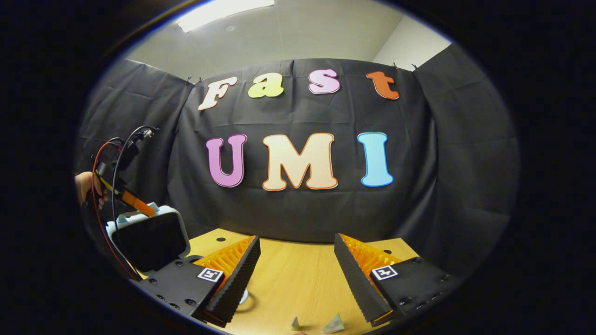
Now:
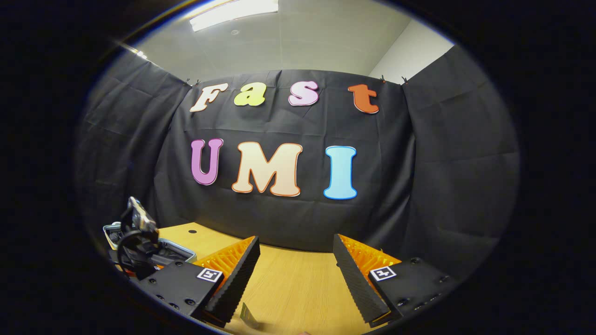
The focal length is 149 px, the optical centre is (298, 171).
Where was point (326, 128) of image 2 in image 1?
[354, 115]
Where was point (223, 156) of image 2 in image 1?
[247, 152]
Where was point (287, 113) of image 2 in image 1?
[311, 102]
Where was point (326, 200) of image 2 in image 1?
[365, 188]
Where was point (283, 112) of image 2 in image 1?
[306, 101]
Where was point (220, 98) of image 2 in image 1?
[232, 92]
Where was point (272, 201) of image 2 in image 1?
[308, 196]
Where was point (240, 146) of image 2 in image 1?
[265, 140]
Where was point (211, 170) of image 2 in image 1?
[235, 169]
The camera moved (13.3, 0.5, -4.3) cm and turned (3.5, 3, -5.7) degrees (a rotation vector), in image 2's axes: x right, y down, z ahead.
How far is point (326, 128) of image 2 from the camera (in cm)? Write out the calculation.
Match in image 1: (354, 115)
Lens distortion: too large to triangulate
Depth ≈ 76.9 cm
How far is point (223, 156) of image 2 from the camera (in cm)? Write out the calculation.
Match in image 1: (247, 152)
Lens distortion: too large to triangulate
Depth ≈ 76.7 cm
